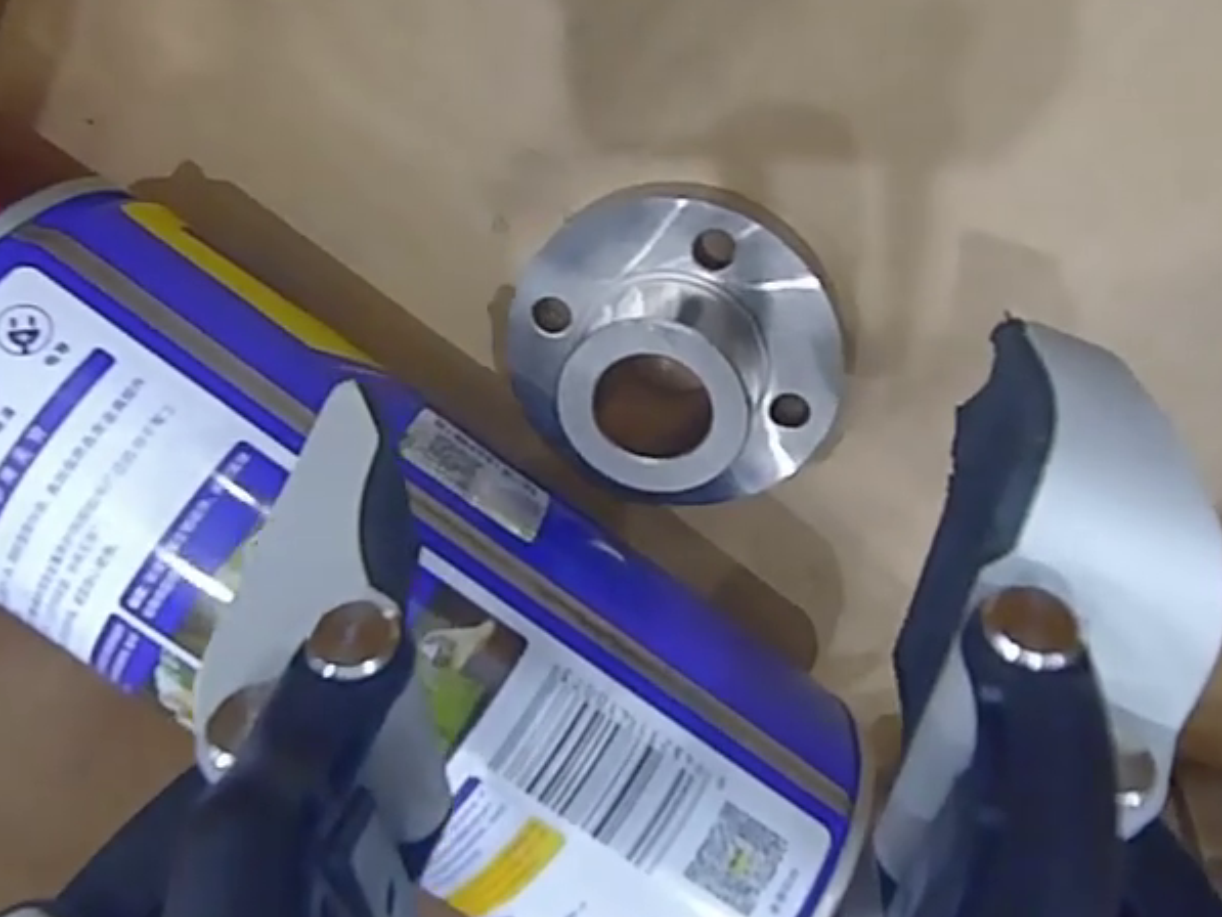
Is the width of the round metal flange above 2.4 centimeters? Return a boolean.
True
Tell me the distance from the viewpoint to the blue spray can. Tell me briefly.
About 13.2 centimeters from the camera.
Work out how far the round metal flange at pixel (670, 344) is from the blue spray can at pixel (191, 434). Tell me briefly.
Estimated: 6.8 centimeters.
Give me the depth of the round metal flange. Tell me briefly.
Somewhere near 14.6 centimeters.
